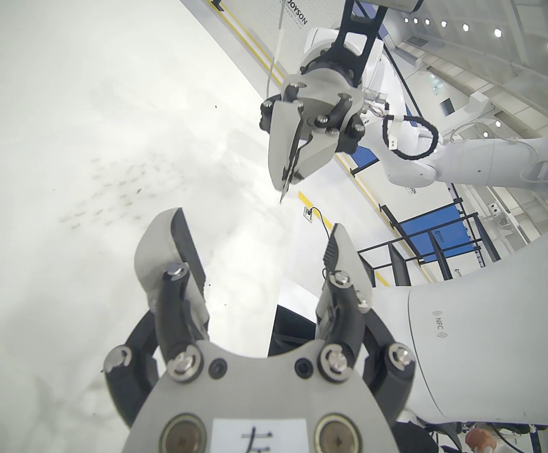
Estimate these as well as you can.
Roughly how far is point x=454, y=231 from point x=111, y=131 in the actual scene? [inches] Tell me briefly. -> 132.9 in or so.
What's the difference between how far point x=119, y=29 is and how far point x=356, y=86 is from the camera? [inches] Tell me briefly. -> Depth difference is 3.2 in.
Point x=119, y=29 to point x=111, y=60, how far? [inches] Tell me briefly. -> Looks like 3.2 in.
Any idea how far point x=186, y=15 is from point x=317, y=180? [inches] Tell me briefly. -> 87.4 in or so.
